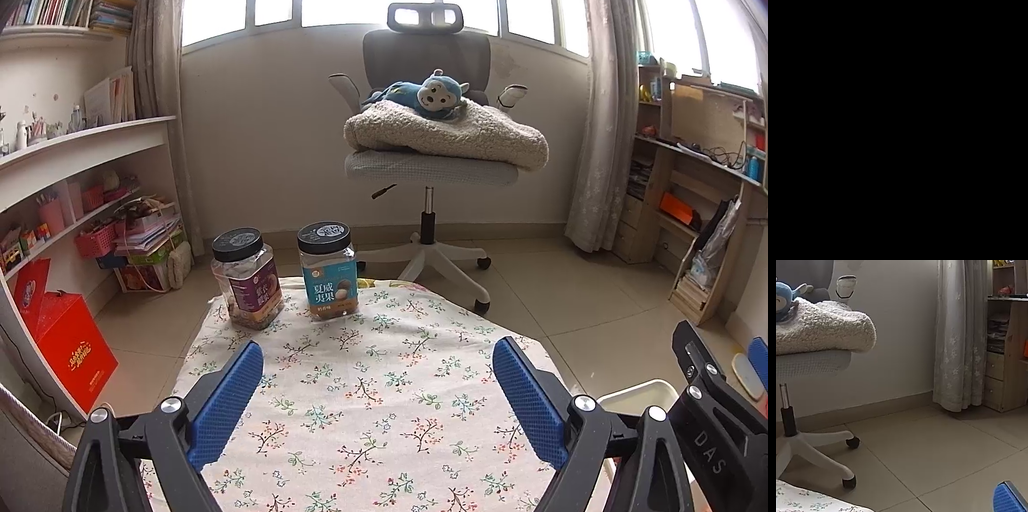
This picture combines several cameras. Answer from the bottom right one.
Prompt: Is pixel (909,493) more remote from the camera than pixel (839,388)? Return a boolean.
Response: false

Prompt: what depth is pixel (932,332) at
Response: 170 centimeters

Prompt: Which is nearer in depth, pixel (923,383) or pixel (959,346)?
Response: pixel (959,346)

